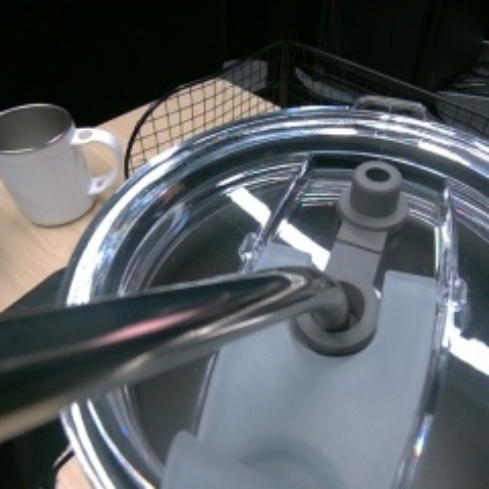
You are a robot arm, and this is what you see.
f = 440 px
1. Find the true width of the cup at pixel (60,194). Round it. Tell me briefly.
The cup at pixel (60,194) is roughly 10 centimetres across.
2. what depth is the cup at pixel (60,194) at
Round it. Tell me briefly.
Looking through the camera, the cup at pixel (60,194) is about 44 centimetres away.
